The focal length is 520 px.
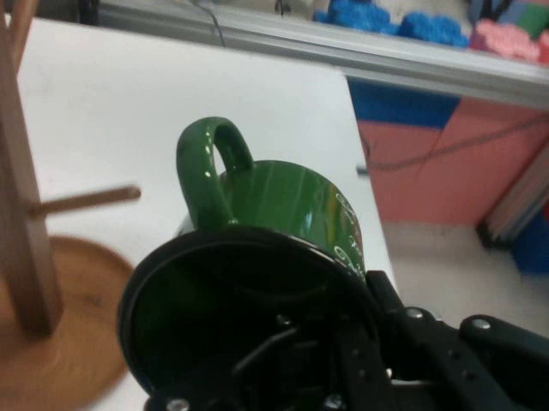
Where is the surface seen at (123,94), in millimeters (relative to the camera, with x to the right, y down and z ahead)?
(-168, -123, 580)

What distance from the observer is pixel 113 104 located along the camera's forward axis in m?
0.565

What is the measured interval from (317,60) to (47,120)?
490 millimetres

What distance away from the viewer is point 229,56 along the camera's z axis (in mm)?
678

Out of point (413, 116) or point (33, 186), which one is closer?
point (33, 186)

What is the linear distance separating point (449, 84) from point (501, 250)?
0.632 m

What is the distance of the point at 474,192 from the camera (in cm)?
128.7

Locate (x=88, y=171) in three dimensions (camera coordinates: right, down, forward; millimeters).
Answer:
(-176, -31, 493)

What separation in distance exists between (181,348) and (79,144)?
39.1 cm

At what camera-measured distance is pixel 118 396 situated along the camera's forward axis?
0.361m

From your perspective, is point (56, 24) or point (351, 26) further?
point (351, 26)

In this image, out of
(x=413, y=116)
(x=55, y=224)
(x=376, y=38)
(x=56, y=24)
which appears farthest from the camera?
(x=413, y=116)

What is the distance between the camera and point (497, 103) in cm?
105.7

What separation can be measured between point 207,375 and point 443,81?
3.015 feet

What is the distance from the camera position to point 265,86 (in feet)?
2.125

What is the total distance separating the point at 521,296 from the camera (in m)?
1.297

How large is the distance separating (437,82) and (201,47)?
1.529ft

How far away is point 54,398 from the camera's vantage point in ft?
1.116

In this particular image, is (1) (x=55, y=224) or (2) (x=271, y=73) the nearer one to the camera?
(1) (x=55, y=224)

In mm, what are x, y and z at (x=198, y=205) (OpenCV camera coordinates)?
(-20, 0, 135)

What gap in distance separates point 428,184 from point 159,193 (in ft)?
2.947

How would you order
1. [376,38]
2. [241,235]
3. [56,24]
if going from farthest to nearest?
[376,38] → [56,24] → [241,235]

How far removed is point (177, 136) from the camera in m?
0.552
